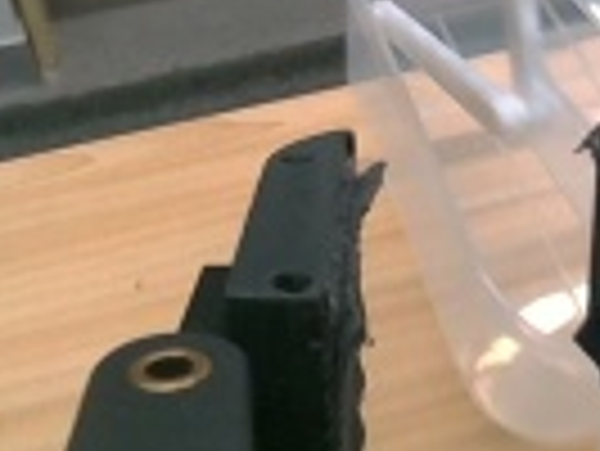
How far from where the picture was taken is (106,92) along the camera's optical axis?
1.447m

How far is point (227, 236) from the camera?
402 mm

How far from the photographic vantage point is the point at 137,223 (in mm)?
412

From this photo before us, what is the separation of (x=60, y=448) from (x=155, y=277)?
78 millimetres

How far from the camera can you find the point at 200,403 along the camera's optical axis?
0.067 meters

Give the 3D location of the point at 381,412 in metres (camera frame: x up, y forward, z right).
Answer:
(-0.064, 0.340, 0.029)

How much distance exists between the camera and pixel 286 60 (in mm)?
1470

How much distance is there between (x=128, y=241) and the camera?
0.405m

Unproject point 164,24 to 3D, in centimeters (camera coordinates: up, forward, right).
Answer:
(32.1, 156.2, -21.3)

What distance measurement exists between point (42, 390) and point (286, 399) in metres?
0.297

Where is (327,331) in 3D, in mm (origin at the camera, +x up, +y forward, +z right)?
(-8, 75, 2)

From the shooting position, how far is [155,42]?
1531 millimetres

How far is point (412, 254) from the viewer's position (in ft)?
1.276

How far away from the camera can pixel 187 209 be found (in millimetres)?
415
